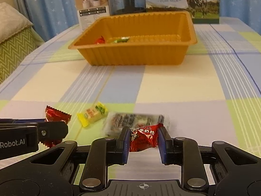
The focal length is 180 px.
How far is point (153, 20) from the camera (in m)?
0.492
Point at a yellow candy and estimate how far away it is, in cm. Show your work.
Location: (92, 114)
Opposite edges: (79, 121), (106, 107)
Apparent size = √((106 − 79)² + (121 − 107)²) = 30 px
True size ≈ 4.7 cm
Distance from the camera = focal length × true size ÷ apparent size = 180 × 4.7 ÷ 30 = 28.2 cm
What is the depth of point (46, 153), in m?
0.075
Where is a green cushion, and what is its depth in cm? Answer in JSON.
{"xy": [10, 42], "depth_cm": 97.6}
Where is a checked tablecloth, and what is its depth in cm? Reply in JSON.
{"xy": [191, 87], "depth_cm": 31.0}
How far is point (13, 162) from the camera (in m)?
0.198
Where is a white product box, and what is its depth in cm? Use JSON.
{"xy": [92, 4], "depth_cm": 62.2}
